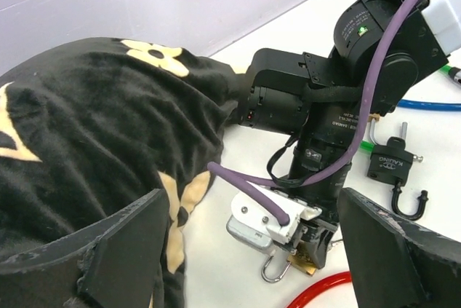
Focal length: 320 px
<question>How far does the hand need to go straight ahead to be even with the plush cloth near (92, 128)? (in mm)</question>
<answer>158mm</answer>
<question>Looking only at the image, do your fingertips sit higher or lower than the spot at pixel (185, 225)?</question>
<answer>higher</answer>
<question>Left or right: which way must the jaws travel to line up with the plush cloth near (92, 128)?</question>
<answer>left</answer>
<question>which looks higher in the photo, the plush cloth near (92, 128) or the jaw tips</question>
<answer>the plush cloth near (92, 128)</answer>
